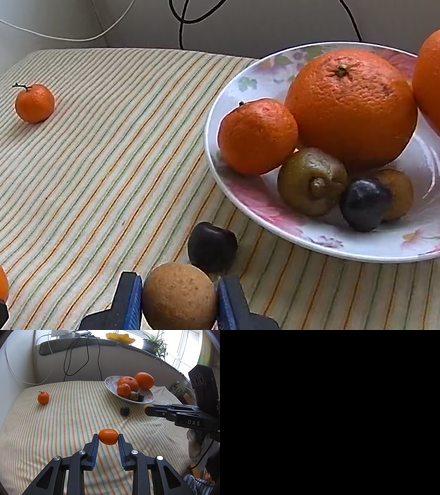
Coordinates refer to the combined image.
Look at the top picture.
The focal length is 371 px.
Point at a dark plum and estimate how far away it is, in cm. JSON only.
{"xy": [211, 245], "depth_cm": 17.5}
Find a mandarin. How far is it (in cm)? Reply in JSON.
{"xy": [257, 137], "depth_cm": 16.3}
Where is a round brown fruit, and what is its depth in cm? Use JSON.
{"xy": [179, 302], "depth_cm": 10.9}
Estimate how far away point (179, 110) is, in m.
0.281
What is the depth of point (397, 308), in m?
0.142
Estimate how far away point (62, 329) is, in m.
0.177
